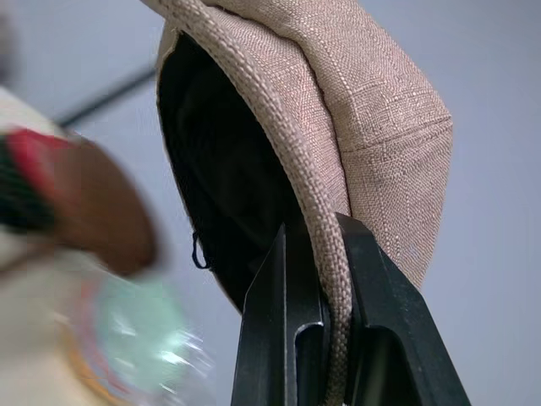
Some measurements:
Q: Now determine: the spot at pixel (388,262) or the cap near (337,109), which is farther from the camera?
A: cap near (337,109)
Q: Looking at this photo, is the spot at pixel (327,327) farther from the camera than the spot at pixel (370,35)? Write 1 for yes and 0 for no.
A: 0
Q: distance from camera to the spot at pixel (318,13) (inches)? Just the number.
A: 4.1
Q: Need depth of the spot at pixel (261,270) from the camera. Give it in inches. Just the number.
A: 2.7
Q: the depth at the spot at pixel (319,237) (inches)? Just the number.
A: 2.6
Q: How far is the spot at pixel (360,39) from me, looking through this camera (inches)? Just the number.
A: 4.2
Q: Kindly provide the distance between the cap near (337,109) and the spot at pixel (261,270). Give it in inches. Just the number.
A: 2.1
